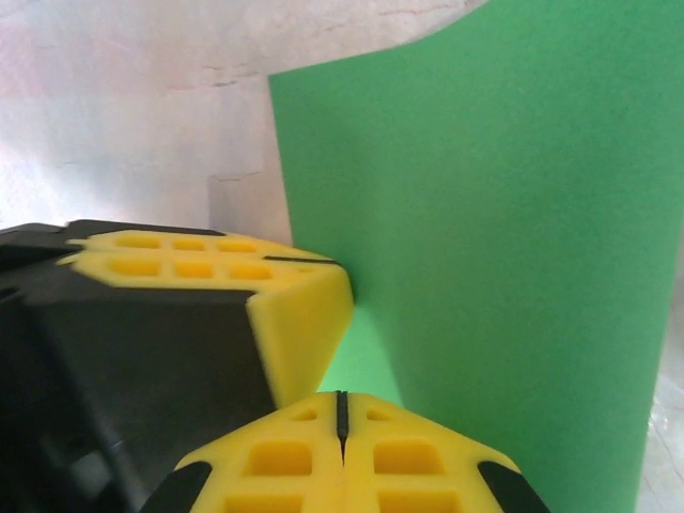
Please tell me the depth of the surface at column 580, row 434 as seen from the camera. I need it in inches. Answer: About 3.9 inches.
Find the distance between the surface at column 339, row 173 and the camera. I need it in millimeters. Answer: About 109 millimeters.
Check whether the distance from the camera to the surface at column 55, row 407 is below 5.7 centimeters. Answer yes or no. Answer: No.
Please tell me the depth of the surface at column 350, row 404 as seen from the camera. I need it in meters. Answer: About 0.083 meters.
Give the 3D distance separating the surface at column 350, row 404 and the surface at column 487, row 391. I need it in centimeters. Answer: About 4.4 centimeters.
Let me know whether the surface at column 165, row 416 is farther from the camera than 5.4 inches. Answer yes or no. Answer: No.
